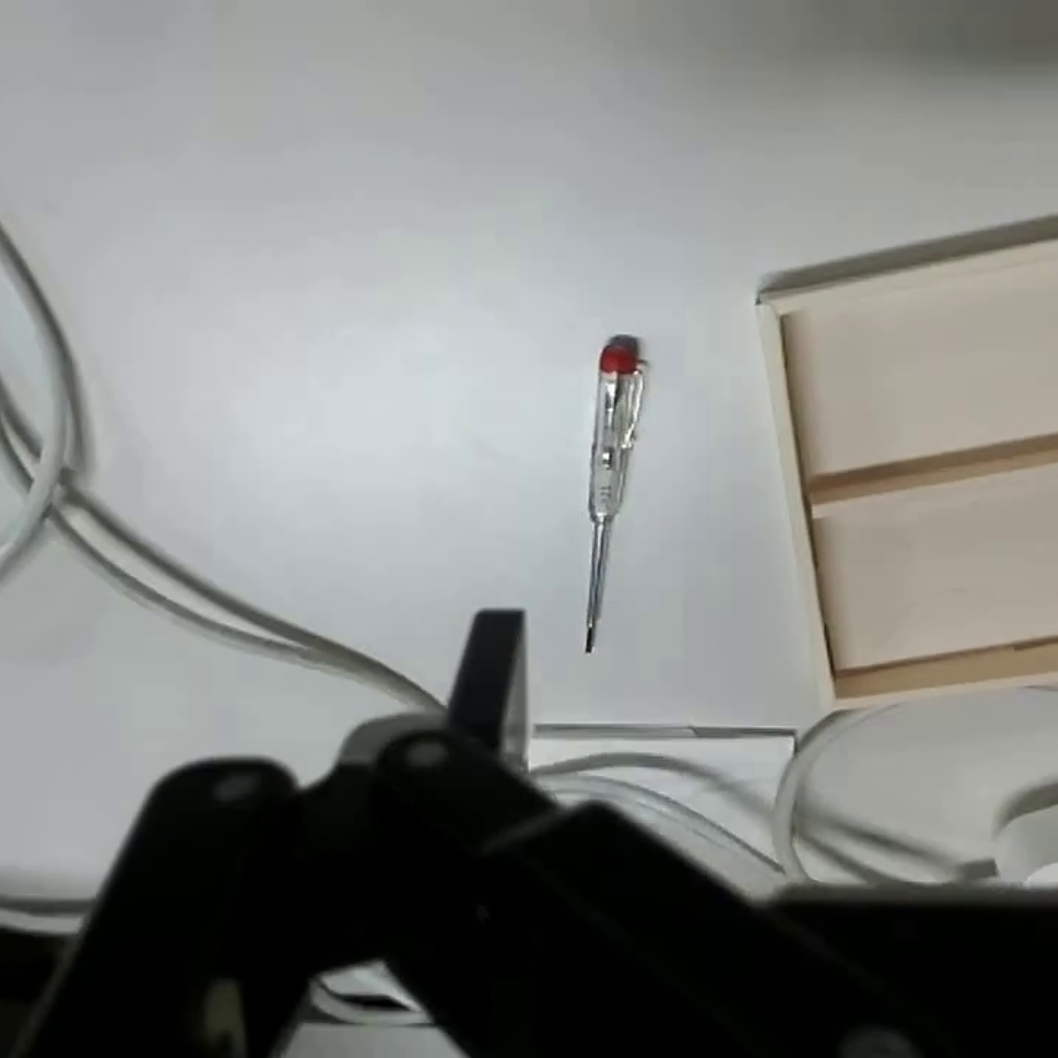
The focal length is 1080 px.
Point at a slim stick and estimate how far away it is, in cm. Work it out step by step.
Position in the image: (610, 456)
Edges: (594, 650), (626, 333)
Apparent size = √((626 - 594)² + (650 - 333)²) = 319 px
Real size ≈ 14.5 cm
Distance from the camera = focal length × real size / apparent size = 1080 × 14.5 / 319 = 49.1 cm
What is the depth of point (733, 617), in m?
0.485
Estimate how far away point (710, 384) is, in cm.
44.9
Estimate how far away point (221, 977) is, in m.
0.084
